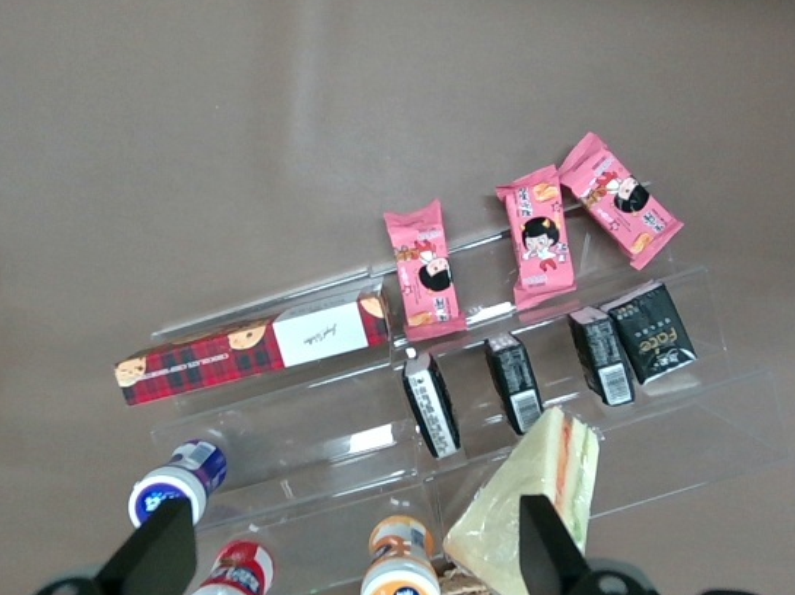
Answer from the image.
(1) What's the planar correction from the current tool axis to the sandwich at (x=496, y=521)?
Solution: Adjust 80 millimetres right and 130 millimetres down.
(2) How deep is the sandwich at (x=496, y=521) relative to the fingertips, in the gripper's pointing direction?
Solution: It's 232 millimetres.
